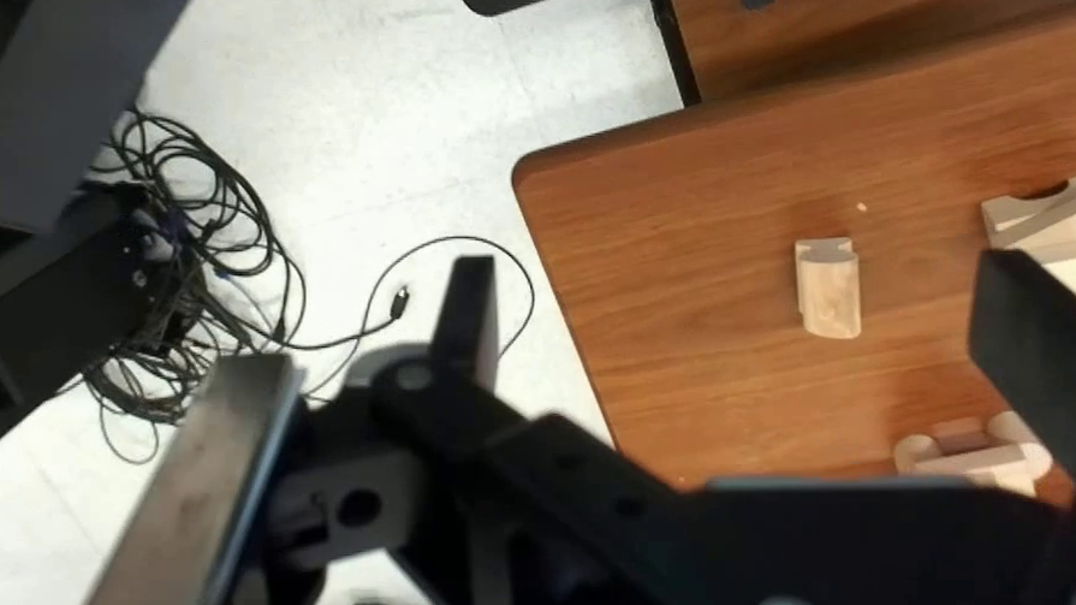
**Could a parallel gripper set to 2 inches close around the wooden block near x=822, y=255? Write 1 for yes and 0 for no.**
1

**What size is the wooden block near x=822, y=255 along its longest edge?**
2.2 inches

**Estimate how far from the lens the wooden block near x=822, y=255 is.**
20.1 inches

